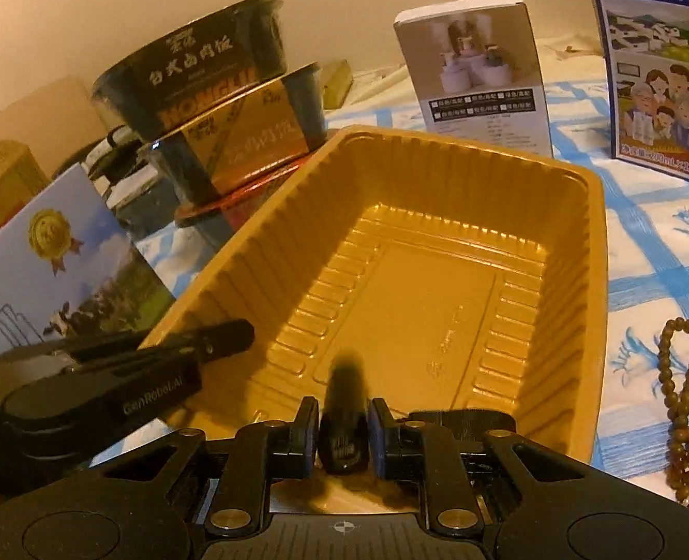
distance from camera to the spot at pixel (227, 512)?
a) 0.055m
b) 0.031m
a) 0.055m

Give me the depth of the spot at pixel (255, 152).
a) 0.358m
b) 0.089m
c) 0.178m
a) 0.358m

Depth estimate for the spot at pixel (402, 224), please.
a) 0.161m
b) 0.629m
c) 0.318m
c) 0.318m

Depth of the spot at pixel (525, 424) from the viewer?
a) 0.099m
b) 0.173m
b) 0.173m

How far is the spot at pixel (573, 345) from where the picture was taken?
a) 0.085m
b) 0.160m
b) 0.160m

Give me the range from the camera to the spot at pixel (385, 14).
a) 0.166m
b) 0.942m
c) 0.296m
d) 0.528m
b) 0.942m

